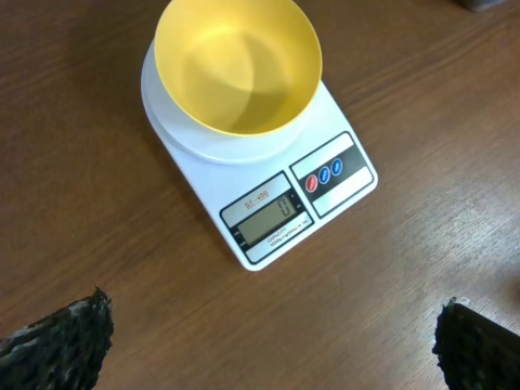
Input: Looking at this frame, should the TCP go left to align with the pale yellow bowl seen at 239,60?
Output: yes
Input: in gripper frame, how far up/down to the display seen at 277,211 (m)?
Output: down 0.077 m
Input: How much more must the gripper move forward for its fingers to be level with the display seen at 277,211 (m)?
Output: 0.201 m
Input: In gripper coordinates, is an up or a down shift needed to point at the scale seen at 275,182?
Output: down
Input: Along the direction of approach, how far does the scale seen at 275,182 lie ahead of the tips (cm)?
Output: 21.2 cm
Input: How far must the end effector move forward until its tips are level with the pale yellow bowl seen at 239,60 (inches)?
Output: 9.5 in
